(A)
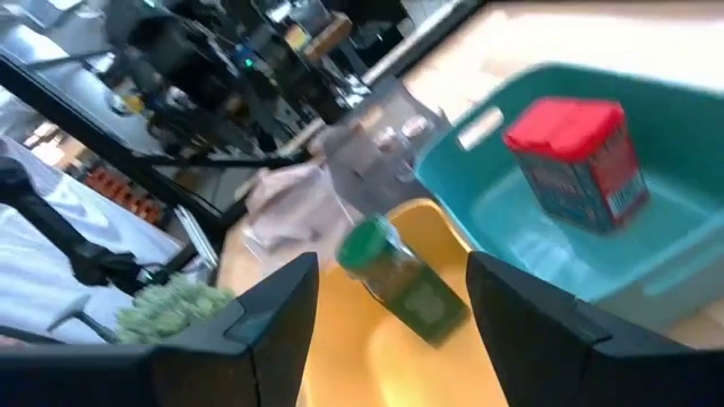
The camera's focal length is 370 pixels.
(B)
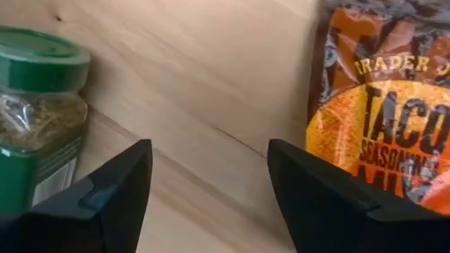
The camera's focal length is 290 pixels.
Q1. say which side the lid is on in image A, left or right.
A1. right

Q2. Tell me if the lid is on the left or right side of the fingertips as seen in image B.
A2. left

